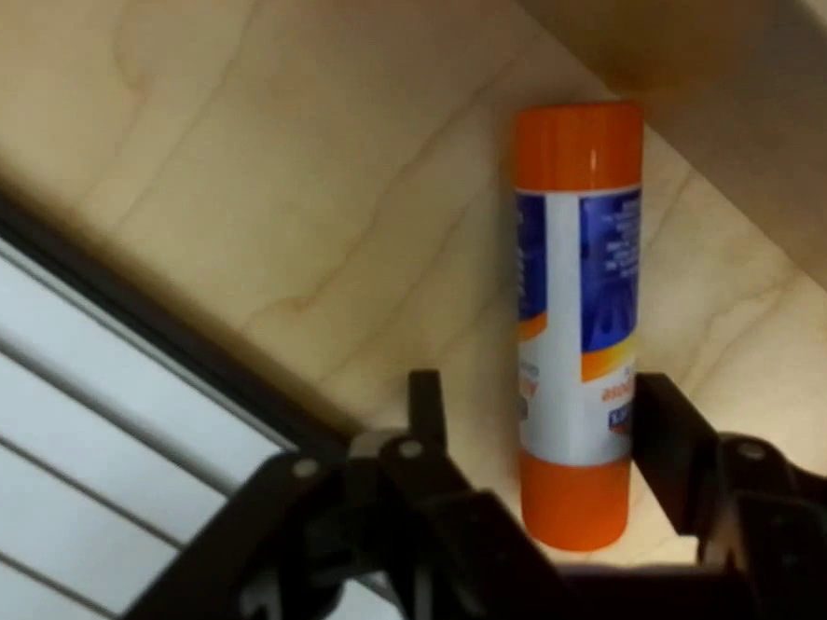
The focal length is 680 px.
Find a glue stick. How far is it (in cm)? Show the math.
Pixel: (578, 317)
Edges: (519, 325), (636, 328)
Span in pixels = √((636 - 519)² + (328 - 325)²) = 117 px
True span ≈ 2.6 cm
Depth = focal length · true span / span in pixels = 680 · 2.6 / 117 = 15.1 cm
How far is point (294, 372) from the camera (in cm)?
16.6
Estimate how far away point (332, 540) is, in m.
0.12
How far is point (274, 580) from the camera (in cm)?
9.6
